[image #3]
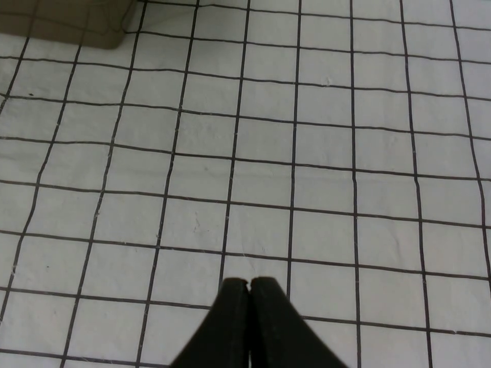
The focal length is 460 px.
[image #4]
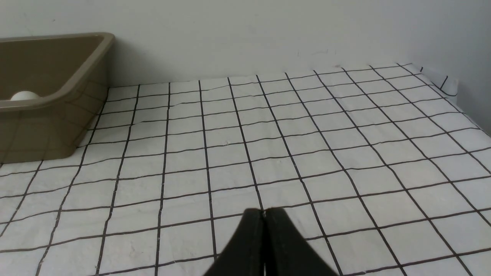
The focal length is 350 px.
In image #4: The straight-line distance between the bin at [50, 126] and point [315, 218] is 29.4 centimetres.
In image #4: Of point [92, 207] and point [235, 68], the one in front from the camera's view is point [92, 207].
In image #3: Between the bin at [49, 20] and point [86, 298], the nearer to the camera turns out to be point [86, 298].
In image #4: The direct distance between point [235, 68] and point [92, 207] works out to 32.4 centimetres.
